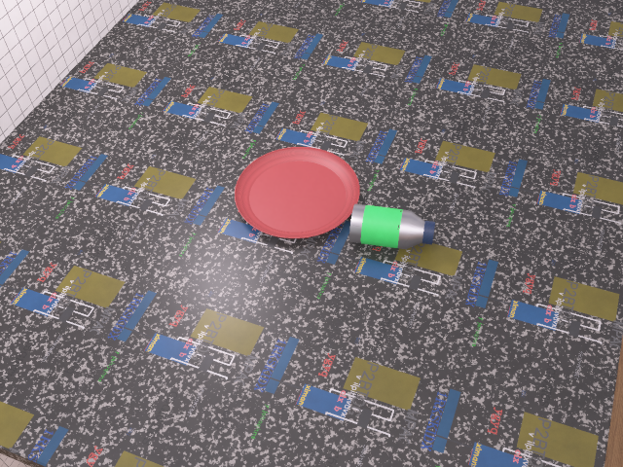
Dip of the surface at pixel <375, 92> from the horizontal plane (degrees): 0 deg
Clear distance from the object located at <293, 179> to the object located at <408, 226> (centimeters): 0.7cm
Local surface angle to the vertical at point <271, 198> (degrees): 90 deg
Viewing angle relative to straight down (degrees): 40 deg
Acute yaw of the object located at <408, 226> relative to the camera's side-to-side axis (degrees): 12 deg
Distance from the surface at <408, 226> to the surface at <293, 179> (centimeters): 20.5cm
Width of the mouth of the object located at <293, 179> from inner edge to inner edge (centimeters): 17.4cm
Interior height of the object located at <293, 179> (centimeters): 1.1cm
